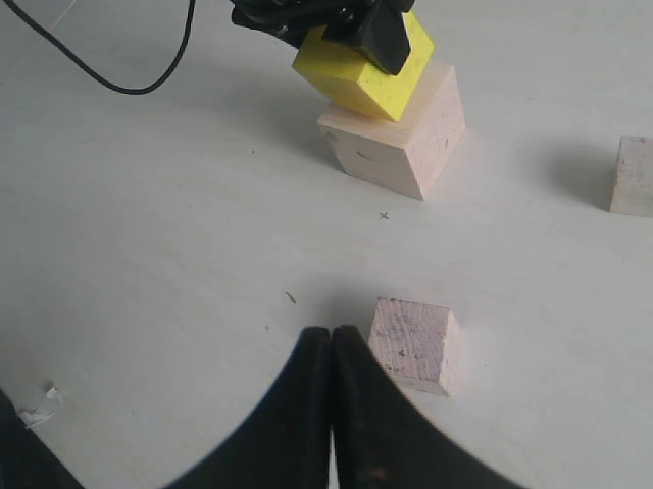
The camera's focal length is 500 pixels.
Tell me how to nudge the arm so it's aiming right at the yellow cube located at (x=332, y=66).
Right: 0.2 in / up: 2.2 in
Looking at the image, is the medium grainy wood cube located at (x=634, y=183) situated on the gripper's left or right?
Right
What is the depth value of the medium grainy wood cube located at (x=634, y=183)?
13.0 in
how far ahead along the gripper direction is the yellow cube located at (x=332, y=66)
9.4 in
